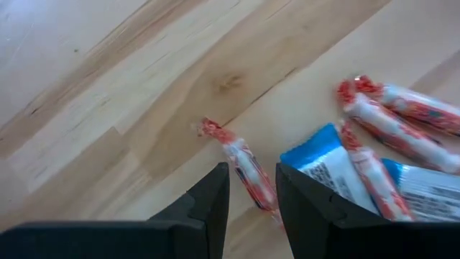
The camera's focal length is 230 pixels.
Is the claim 'the slim candy stick near (417, 106) is not on the left side of the photo' correct?
yes
From the camera's view, to which side is the gripper displaced from the candy packet near (428, 187), right or left?
left
If this photo were flipped horizontally, which side would the candy packet near (428, 187) be on, left or right?
left
